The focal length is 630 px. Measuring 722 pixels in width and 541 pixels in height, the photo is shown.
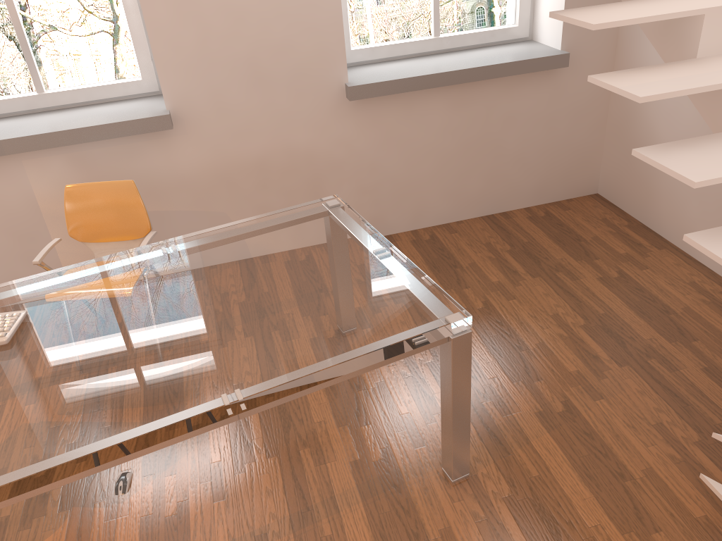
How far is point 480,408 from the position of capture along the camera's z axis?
265cm

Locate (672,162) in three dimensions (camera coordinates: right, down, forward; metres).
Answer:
(0.98, -0.34, 1.97)

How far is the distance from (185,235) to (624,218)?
2.77 m

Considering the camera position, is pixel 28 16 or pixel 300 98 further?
pixel 28 16

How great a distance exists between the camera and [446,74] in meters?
3.51

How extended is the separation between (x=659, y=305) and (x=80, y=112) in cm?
321

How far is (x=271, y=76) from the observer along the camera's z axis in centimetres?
335

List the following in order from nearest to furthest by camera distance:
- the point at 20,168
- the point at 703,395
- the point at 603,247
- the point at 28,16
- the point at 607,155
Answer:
the point at 703,395
the point at 20,168
the point at 603,247
the point at 607,155
the point at 28,16

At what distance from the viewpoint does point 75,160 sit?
3297mm

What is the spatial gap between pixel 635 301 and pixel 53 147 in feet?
10.1

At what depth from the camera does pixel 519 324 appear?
123 inches

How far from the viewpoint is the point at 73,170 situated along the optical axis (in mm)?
3319

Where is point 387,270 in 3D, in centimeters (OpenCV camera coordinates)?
(9, 0, 224)

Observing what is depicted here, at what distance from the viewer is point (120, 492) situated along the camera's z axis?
2.42 metres

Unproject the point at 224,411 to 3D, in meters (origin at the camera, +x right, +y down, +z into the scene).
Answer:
(-0.38, 0.39, 1.72)

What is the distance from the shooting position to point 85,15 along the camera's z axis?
482 centimetres

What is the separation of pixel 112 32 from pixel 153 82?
1.80 m

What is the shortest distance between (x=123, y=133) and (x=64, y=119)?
366 mm

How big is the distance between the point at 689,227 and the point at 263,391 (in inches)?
111

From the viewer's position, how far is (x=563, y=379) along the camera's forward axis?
277cm

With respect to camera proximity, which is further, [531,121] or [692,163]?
[531,121]

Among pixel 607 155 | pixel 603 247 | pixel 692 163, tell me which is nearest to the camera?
pixel 692 163

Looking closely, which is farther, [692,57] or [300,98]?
[300,98]
